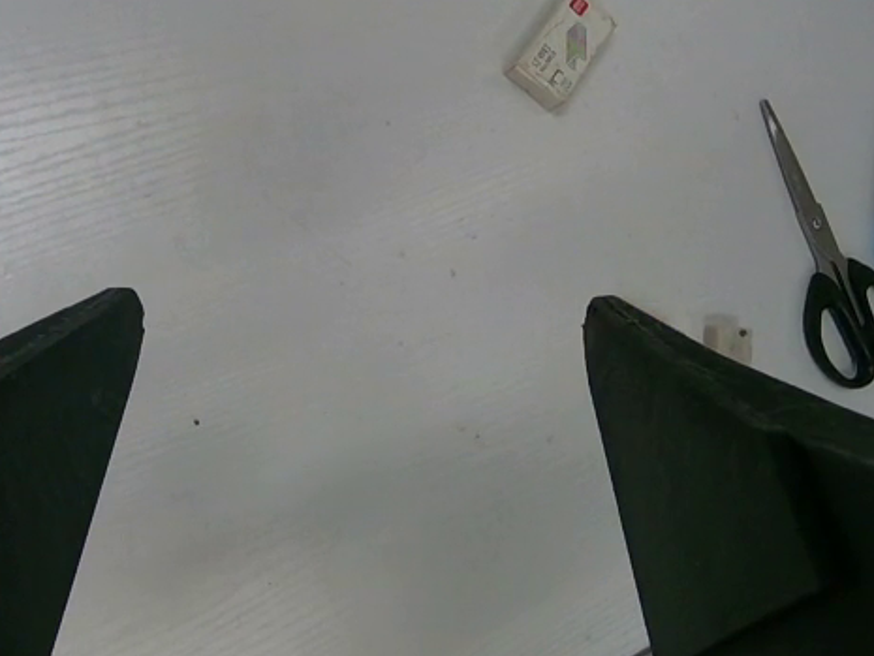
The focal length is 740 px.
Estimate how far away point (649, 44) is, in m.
0.38
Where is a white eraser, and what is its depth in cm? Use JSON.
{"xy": [549, 70], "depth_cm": 34.2}
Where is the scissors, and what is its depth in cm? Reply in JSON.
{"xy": [841, 282], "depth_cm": 38.4}
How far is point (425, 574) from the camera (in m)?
0.31
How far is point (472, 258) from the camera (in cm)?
33.6
